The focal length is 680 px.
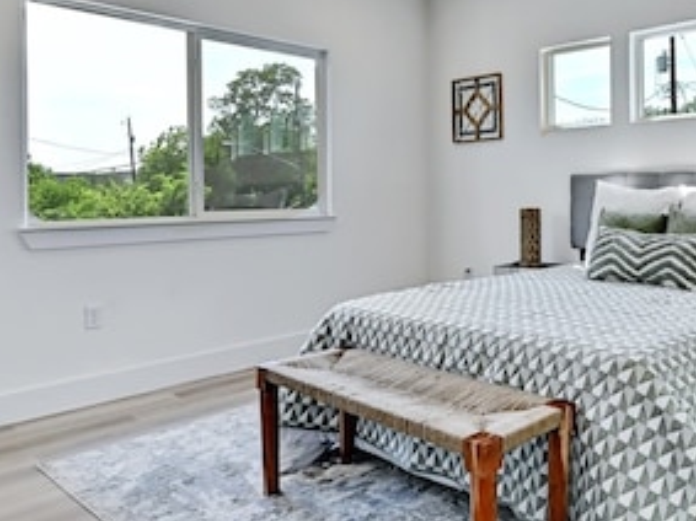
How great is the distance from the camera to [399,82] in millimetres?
5053

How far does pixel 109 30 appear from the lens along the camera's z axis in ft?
12.8

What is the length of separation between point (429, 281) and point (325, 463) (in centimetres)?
265

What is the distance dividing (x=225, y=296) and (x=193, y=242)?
379mm

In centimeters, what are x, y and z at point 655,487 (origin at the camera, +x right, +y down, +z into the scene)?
(82, 61, 176)

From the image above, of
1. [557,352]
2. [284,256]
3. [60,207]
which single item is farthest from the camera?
[284,256]

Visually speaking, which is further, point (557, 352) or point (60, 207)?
point (60, 207)

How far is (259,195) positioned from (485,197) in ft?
5.09

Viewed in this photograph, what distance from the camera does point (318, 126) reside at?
4753 millimetres

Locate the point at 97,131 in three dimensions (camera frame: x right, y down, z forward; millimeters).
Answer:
(-1252, -694, 3913)

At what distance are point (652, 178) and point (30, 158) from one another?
3.23 metres

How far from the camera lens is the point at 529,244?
4256 mm

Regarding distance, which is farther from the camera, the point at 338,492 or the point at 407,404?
the point at 338,492

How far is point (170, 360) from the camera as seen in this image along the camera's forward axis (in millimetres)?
4161

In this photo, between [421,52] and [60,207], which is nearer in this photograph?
[60,207]

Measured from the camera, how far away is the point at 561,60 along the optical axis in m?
4.31

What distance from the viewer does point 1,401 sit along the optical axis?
3.65m

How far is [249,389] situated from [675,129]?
109 inches

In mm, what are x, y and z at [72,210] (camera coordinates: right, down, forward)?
(-1331, -280, 3867)

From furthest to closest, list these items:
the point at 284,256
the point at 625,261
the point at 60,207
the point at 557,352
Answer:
the point at 284,256, the point at 60,207, the point at 625,261, the point at 557,352

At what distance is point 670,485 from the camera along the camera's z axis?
69.5 inches

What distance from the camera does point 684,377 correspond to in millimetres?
1976

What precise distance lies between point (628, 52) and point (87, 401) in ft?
11.5
